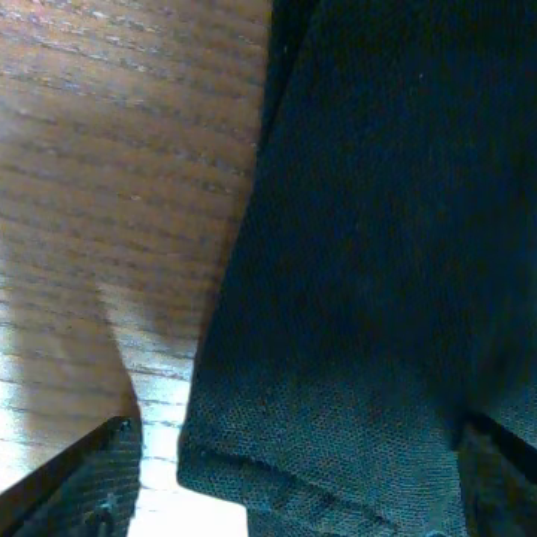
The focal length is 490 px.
How far to the left or right of where the gripper is pointing is the black garment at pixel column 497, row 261? No need to be exact. Use a full sentence.
Answer: To be in line with the black garment, the fingertips should slide 4 centimeters to the right.
